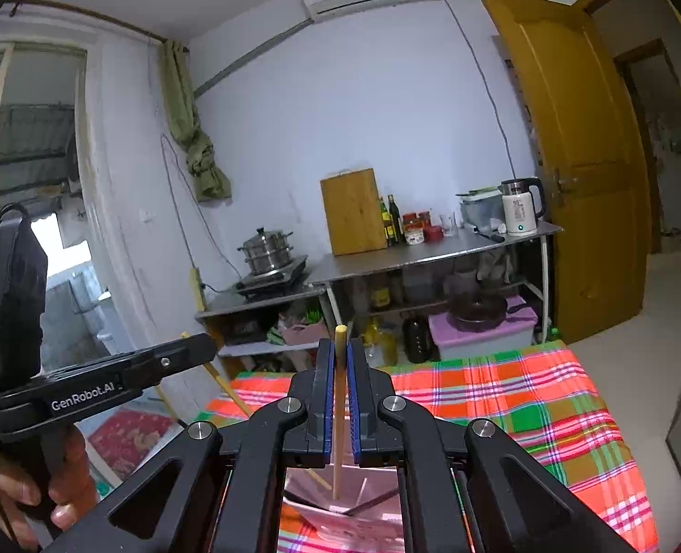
Guess how far the spot at pixel (415,185) is from the lens. In m, please. Leave out the unit.
=> 1.49
Which is the more distant of the spot at pixel (124,265) and the spot at pixel (351,96)?
=> spot at pixel (351,96)
More than 2 m between the camera and the spot at pixel (355,65)? Write 1 for yes and 0 for no.
=> 0
